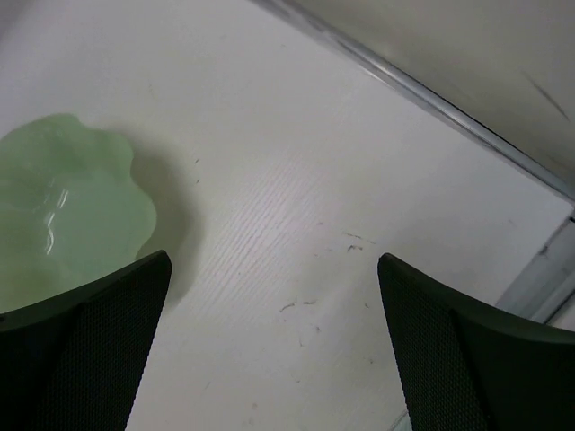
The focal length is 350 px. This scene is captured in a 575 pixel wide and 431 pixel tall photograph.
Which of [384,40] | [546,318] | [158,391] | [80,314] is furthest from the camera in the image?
[158,391]

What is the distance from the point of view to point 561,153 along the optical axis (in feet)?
0.94

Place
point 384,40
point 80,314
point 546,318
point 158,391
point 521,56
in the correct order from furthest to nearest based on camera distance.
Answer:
point 158,391
point 384,40
point 546,318
point 521,56
point 80,314

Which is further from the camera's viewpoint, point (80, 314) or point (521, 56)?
point (521, 56)

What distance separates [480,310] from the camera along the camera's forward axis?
88 mm

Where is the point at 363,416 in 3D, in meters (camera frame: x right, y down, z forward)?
(0.069, 0.178, 0.318)

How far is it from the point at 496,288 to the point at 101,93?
458mm

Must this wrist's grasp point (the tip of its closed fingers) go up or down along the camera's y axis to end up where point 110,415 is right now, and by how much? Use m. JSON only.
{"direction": "down", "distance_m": 0.041}

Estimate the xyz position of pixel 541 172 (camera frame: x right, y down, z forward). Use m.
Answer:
(0.220, -0.042, 0.302)

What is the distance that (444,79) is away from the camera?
1.028 ft

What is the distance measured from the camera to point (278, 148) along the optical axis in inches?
13.92

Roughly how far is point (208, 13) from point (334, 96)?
17.2 centimetres

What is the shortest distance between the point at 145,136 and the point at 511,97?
35.2 centimetres

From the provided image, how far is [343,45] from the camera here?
0.35 meters

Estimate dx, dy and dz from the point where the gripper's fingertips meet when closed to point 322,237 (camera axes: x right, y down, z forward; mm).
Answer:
(39, -1, 188)

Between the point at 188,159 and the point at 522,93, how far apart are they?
12.04 inches

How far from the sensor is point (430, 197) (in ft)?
1.05

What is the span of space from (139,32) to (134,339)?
0.40m

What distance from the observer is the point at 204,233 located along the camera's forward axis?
0.36 metres

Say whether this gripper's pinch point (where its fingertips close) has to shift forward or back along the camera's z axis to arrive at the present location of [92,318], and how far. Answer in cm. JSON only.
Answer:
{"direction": "back", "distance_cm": 5.6}

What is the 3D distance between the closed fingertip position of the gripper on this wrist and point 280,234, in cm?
19.7

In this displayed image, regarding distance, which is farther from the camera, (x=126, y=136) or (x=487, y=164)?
(x=126, y=136)

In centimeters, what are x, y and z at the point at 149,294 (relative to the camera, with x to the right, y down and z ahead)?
(-5.2, 2.7, 13.1)

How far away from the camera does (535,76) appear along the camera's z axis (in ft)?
0.80

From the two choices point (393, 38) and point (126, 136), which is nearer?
point (393, 38)

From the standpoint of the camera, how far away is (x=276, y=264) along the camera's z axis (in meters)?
0.34

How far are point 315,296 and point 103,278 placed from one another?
0.800 feet
